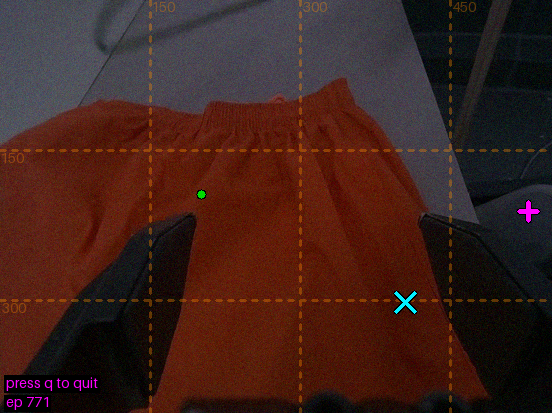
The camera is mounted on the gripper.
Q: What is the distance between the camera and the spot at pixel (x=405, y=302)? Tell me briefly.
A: 17.0 cm, roughly.
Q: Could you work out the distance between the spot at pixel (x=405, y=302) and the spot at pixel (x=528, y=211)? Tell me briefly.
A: About 27.3 cm, straight-line.
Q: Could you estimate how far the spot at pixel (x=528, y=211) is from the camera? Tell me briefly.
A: Estimated at 35.2 cm.
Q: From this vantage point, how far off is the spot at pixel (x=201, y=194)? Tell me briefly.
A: 22.4 cm from the camera.
